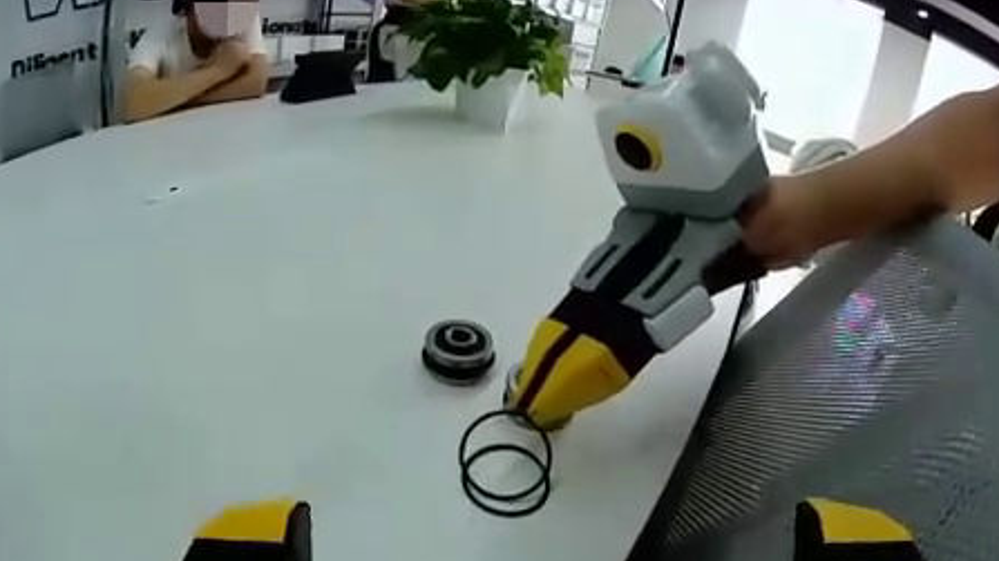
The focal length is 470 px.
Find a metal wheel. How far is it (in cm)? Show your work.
Position in the image: (461, 349)
Opposite edges: (423, 352), (495, 352)
Size in the image = 495 - 423 = 72 px
True size ~ 4.2 cm
Depth = focal length * true size / size in the image = 470 * 4.2 / 72 = 27.4 cm
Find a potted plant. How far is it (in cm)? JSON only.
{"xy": [481, 34], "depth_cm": 80.0}
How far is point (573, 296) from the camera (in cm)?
24.9
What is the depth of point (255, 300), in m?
0.286
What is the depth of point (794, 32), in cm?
464.3
